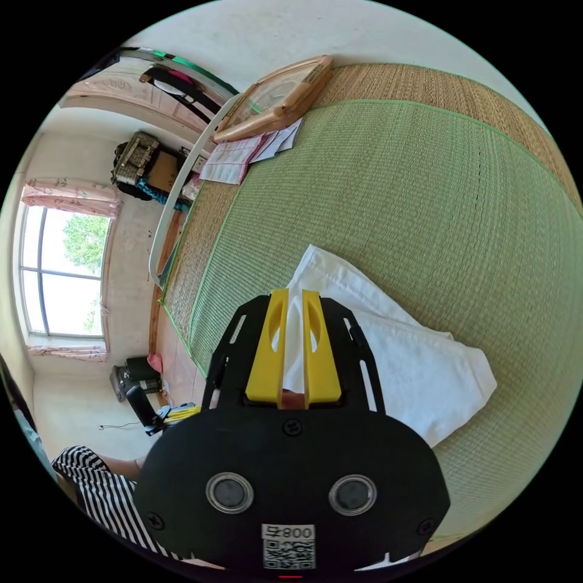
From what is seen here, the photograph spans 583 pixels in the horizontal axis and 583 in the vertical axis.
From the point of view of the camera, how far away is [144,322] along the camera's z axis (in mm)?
2037

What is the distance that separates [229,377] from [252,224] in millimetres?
297

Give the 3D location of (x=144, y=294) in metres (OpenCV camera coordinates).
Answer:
(-2.120, -0.057, 1.900)

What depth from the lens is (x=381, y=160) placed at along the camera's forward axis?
0.175m

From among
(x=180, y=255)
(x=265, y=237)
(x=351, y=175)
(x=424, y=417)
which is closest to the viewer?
(x=424, y=417)

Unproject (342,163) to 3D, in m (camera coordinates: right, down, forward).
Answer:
(0.075, -0.205, 0.208)

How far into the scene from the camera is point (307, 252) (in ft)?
0.731

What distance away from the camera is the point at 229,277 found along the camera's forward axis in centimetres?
32.3

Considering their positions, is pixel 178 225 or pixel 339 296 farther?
pixel 178 225

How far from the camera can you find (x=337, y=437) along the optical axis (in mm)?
42

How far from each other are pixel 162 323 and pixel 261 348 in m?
2.755

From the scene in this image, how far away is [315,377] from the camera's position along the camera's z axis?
66 millimetres

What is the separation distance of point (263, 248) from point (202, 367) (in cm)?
31.0

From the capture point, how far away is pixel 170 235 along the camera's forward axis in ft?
6.097

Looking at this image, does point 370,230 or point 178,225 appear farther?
point 178,225

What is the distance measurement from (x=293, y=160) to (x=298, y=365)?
0.354 metres

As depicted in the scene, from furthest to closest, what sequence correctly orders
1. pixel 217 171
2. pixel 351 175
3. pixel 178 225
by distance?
pixel 178 225, pixel 217 171, pixel 351 175

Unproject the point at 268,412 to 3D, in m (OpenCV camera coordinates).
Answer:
(-0.008, 0.038, 0.049)

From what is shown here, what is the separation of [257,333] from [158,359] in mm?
3044

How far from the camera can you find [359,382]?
0.063 meters

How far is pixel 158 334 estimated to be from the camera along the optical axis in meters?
2.175

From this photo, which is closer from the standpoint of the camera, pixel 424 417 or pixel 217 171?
pixel 424 417

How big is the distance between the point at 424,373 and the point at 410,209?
18.5 cm
